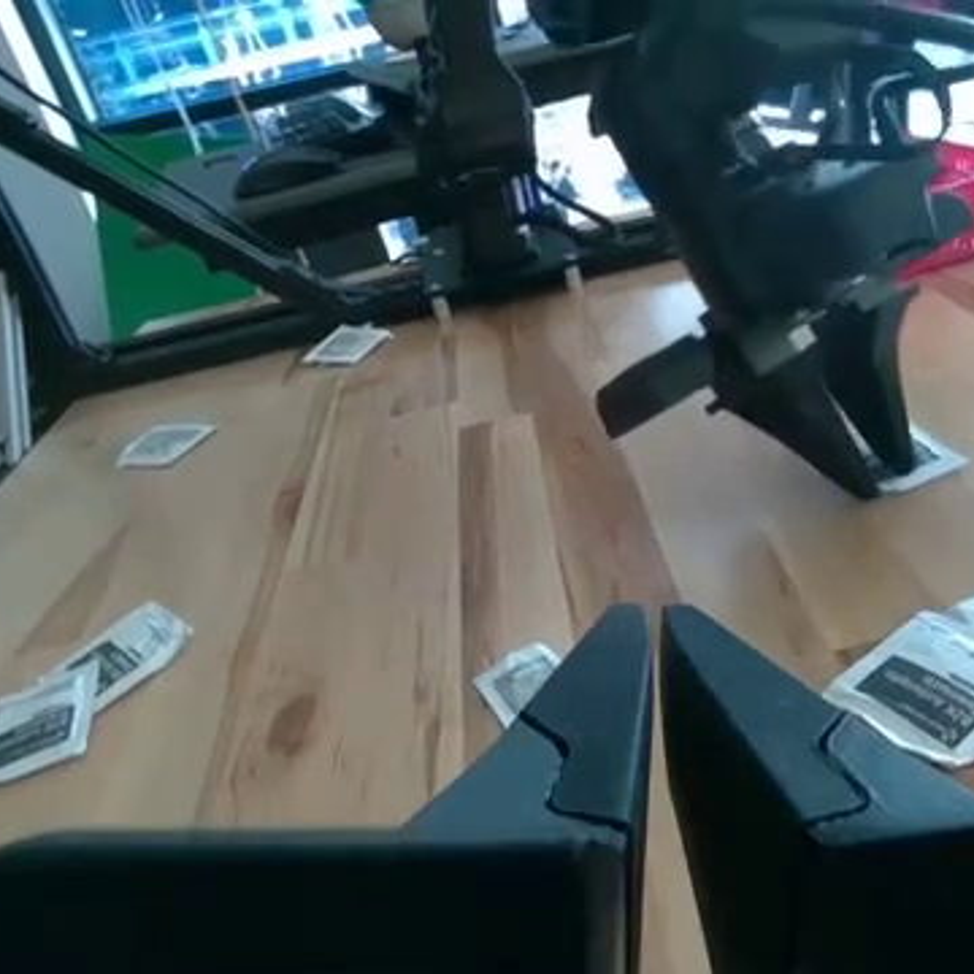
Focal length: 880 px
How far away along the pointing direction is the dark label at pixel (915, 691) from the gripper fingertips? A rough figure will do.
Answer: Something like 0.14 metres.
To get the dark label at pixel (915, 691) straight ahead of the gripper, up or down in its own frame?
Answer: It's down in the gripper's frame.
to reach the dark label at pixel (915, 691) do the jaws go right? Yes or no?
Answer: Yes.
